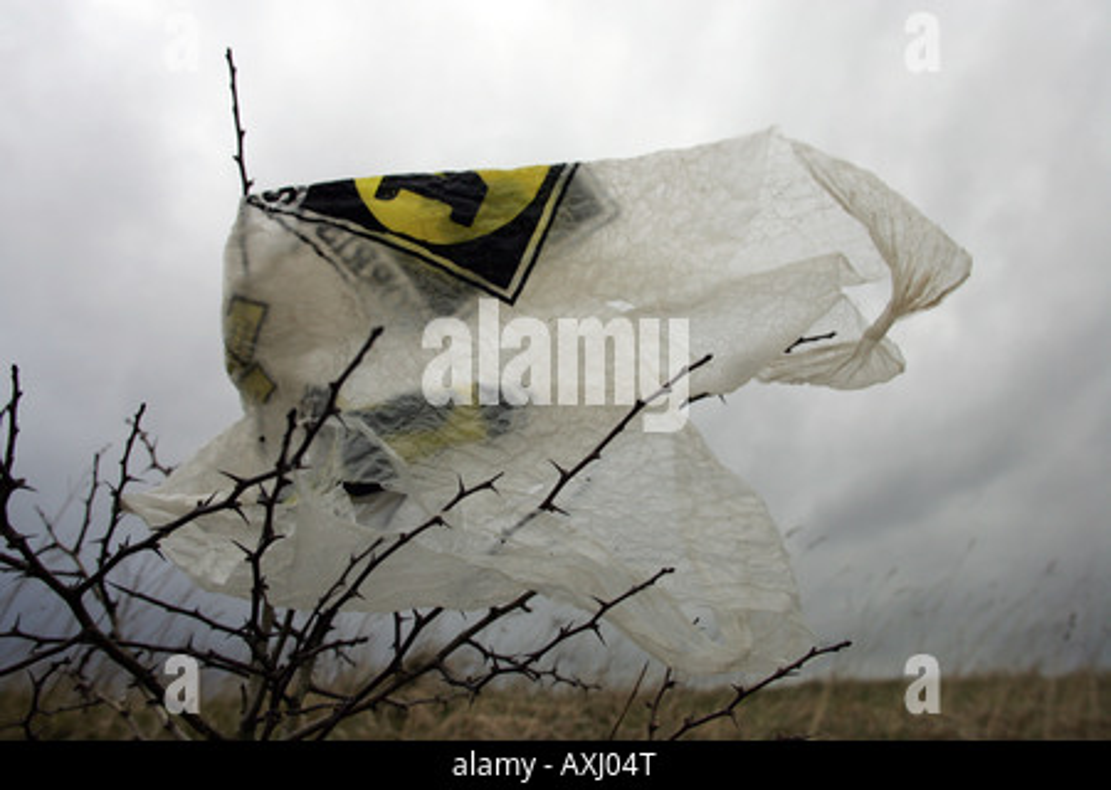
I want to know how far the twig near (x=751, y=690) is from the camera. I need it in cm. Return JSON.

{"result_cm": 52}

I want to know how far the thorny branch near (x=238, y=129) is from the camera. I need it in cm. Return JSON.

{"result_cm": 51}

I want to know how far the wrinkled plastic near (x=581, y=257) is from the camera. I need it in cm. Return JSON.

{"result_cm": 52}

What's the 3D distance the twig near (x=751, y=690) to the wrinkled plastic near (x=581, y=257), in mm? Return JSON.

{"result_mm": 255}

